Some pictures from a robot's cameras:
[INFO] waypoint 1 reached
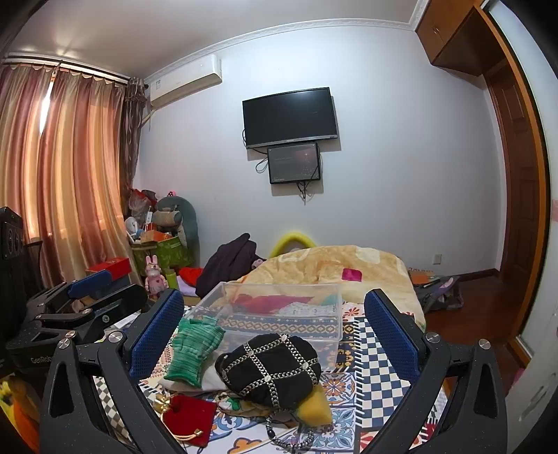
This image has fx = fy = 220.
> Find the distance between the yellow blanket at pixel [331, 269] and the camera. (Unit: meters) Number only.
0.88
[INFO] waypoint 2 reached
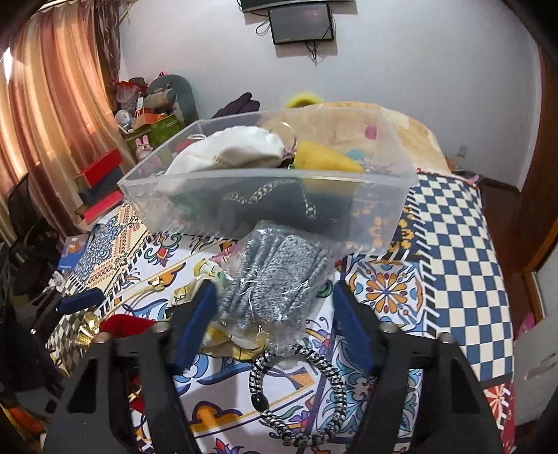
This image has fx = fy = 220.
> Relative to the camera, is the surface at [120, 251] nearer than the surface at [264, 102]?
Yes
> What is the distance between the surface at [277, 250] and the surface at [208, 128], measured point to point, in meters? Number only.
0.24
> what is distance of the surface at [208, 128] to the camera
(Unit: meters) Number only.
0.28
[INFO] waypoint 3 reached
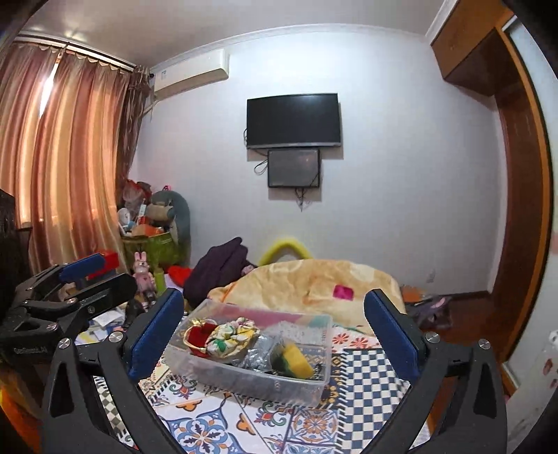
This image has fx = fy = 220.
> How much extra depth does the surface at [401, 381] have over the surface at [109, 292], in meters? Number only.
0.14
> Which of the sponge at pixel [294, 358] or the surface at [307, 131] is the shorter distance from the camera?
sponge at pixel [294, 358]
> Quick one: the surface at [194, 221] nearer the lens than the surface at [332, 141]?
No
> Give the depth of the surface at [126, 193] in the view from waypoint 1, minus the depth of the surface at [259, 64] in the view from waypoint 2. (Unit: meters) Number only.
0.64
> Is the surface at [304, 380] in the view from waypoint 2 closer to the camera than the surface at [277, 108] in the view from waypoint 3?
Yes
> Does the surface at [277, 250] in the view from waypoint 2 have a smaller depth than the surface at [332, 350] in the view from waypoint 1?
Yes
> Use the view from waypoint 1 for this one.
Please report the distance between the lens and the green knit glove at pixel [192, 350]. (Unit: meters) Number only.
0.25
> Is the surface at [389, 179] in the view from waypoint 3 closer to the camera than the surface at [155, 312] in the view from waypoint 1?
No
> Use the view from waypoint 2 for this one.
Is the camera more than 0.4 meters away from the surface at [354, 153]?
No
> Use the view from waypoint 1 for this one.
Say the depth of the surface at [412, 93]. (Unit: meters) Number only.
1.25
